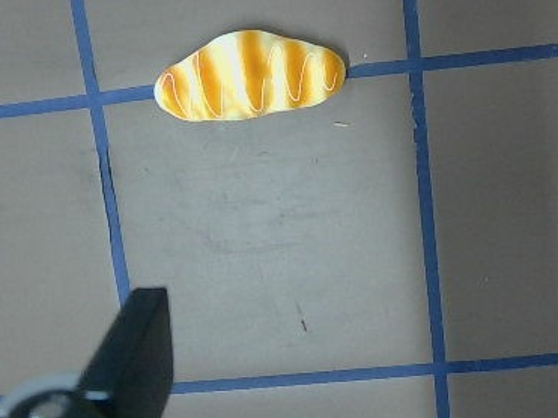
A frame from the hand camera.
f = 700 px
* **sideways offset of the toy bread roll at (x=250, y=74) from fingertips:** 7.5 cm to the left
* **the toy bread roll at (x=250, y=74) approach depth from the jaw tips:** 33.3 cm
